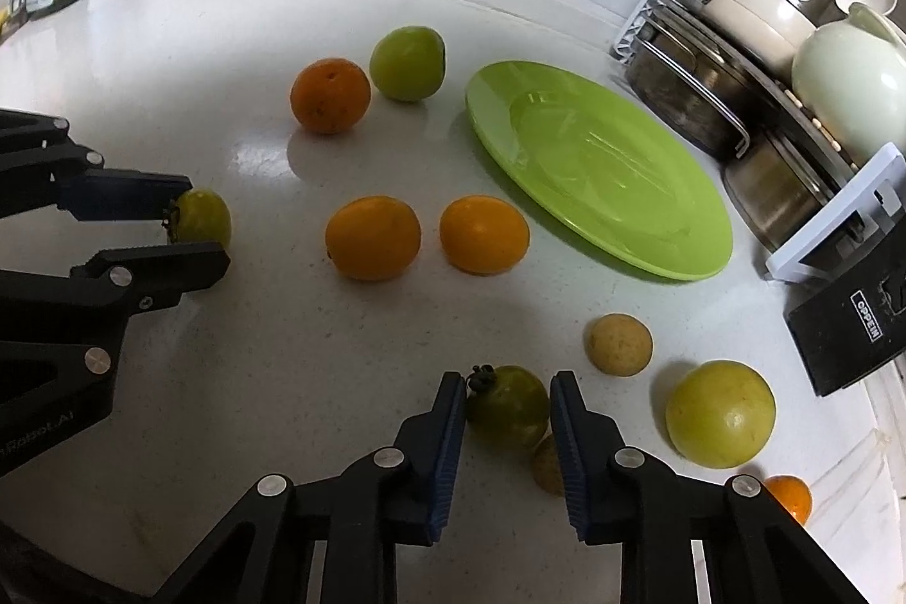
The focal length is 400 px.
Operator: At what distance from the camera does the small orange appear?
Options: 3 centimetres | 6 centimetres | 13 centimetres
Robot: 13 centimetres
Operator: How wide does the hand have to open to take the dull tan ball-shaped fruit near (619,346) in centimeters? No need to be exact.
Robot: 3 centimetres.
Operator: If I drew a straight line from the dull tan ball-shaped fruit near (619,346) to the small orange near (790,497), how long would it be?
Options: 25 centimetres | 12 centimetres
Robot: 12 centimetres
